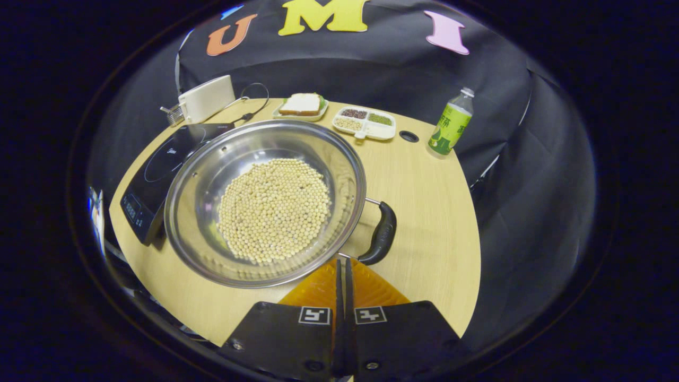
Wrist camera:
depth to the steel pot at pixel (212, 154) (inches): 8.5
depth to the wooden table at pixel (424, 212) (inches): 10.4
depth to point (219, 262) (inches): 6.1
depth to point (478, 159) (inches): 24.7
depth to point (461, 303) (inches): 6.4
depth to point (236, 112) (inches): 18.1
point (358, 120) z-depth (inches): 16.1
